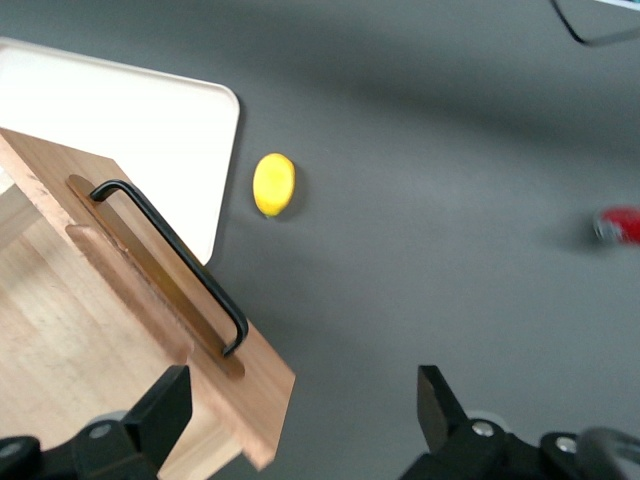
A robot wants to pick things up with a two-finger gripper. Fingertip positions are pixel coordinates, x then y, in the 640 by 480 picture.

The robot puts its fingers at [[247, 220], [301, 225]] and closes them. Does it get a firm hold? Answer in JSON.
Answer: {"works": false, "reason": "slips"}

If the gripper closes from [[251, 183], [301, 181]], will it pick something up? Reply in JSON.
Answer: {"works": true}

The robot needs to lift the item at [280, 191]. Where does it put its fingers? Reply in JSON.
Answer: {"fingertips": [[250, 186], [302, 186]]}

